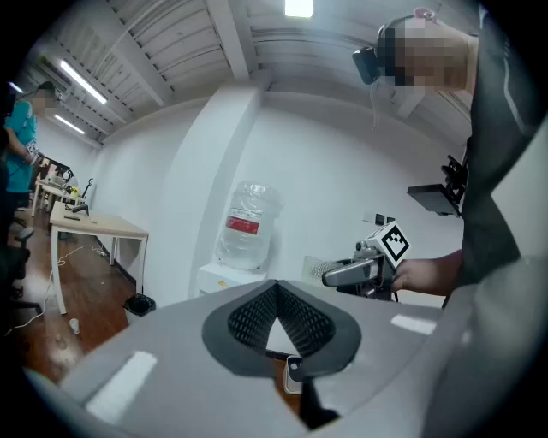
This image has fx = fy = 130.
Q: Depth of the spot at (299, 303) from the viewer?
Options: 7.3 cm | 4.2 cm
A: 7.3 cm
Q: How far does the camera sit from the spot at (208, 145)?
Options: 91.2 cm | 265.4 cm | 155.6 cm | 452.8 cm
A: 91.2 cm
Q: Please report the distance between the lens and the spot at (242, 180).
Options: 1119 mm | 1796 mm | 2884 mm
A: 1119 mm
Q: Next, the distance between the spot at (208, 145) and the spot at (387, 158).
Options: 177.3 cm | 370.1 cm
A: 177.3 cm
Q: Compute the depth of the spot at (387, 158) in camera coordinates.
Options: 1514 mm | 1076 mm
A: 1076 mm
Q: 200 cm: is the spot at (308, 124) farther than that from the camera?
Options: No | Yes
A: No
